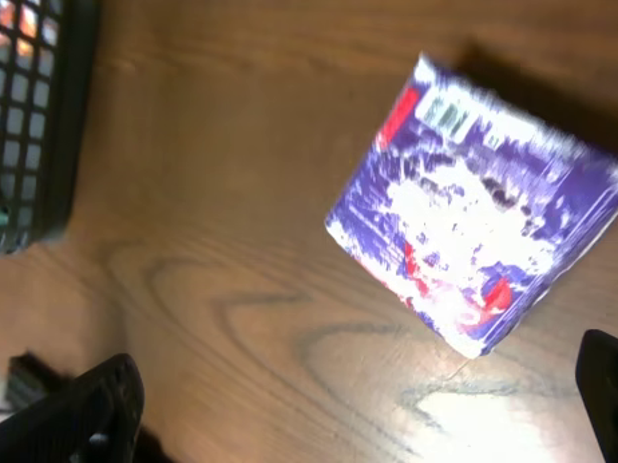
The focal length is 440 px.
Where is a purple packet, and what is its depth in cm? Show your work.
Position in the image: (480, 201)
Opposite edges: (367, 154), (565, 269)
Span in the image = √((565 − 367)² + (269 − 154)²) = 229 px
Actual span ≈ 12.4 cm
Depth = focal length × actual span / span in the image = 440 × 12.4 / 229 = 23.8 cm
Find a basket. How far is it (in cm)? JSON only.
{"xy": [8, 30], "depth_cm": 45.8}
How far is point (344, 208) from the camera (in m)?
0.270
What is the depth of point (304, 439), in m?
0.342
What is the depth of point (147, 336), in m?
0.450
